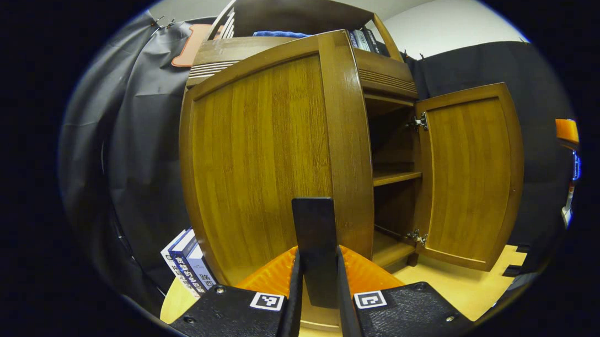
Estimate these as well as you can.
[request] Could you figure out which of the spot at pixel column 396, row 102 and the spot at pixel column 235, row 169 is farther away? Tell me briefly.
[reply] I'd go with the spot at pixel column 396, row 102.
[request] Please tell me the depth of the spot at pixel column 416, row 155 as seen from the camera. Tell me briefly.
[reply] Roughly 38.7 centimetres from the viewpoint.
[request] depth from camera for the spot at pixel column 316, row 287
Tell me briefly.
[reply] Around 10.3 centimetres.
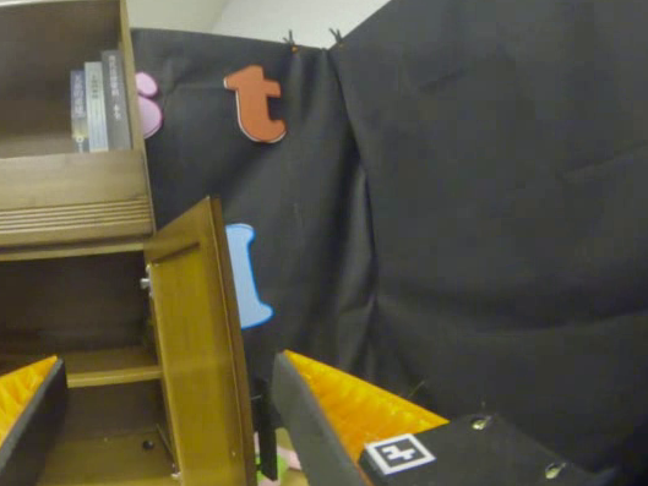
[request] Could you figure out which of the spot at pixel column 123, row 317 and the spot at pixel column 395, row 381 is farther away? Tell me briefly.
[reply] I'd go with the spot at pixel column 395, row 381.
[request] Please tell me the depth of the spot at pixel column 201, row 353 as seen from the camera. Tell me briefly.
[reply] Roughly 34.8 centimetres from the viewpoint.
[request] depth from camera for the spot at pixel column 251, row 34
Tell me briefly.
[reply] Around 193.8 centimetres.
